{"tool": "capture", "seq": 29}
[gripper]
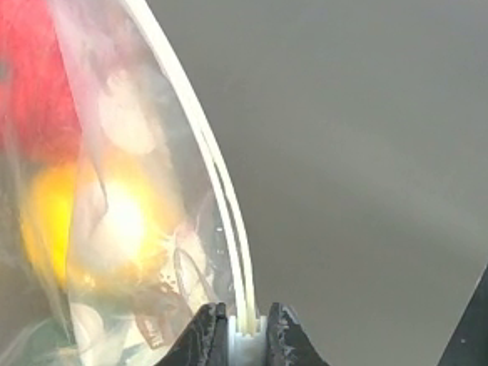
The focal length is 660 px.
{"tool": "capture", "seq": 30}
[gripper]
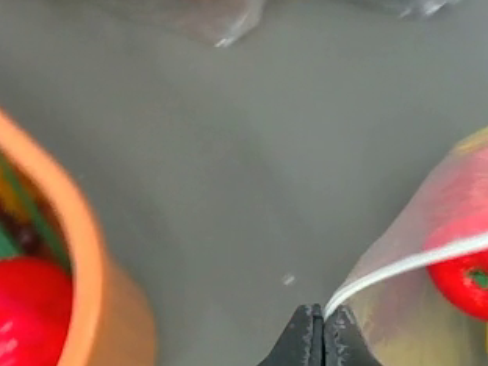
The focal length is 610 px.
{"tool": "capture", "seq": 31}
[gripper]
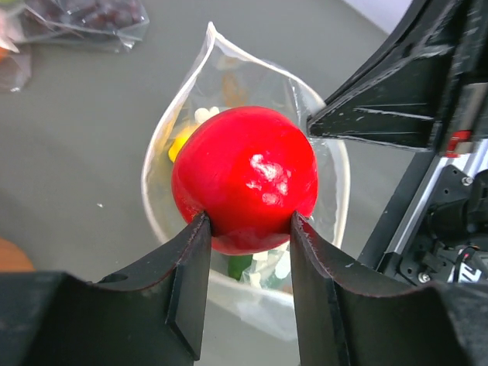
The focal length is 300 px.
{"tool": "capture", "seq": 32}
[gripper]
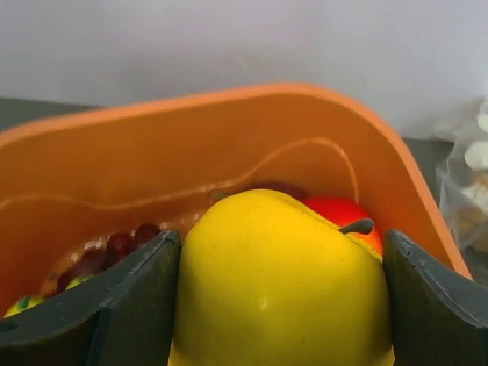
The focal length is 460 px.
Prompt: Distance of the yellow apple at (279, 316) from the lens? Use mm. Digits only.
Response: 112

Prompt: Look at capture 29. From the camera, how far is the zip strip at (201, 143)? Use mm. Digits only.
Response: 152

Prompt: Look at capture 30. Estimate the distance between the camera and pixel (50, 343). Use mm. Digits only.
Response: 232

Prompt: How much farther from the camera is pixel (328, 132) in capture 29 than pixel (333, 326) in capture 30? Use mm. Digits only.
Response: 288

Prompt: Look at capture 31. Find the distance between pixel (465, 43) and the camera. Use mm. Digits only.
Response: 145

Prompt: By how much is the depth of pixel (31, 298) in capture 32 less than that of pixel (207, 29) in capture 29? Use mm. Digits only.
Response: 127

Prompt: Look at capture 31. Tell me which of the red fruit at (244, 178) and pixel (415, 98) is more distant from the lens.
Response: pixel (415, 98)

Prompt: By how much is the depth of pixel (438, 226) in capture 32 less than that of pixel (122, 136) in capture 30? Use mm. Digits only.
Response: 190

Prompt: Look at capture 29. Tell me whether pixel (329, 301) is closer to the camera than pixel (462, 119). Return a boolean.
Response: True

